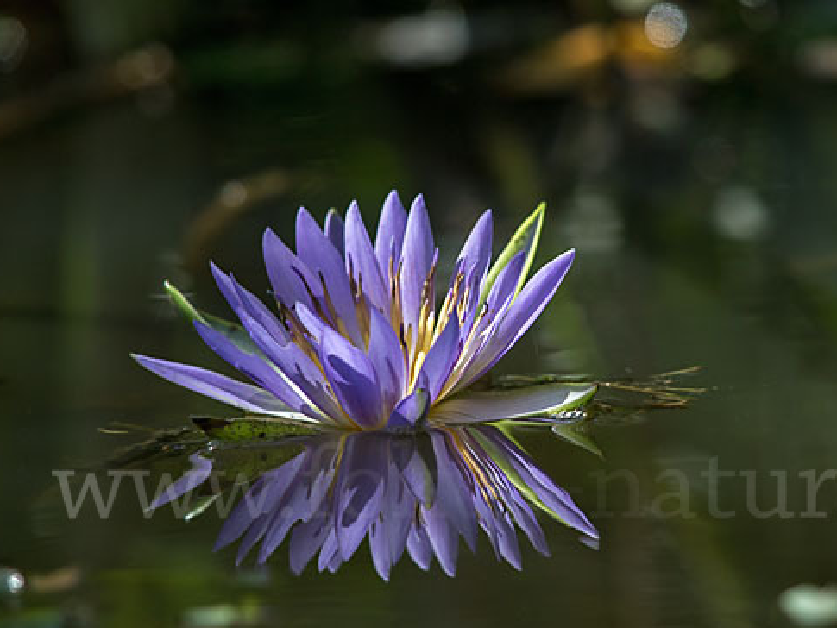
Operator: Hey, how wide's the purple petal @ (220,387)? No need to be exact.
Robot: about 16mm
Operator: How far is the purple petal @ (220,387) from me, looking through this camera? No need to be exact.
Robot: about 563mm
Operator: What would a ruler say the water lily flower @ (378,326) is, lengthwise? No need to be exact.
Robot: about 116mm
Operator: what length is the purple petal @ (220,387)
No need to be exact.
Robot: about 53mm
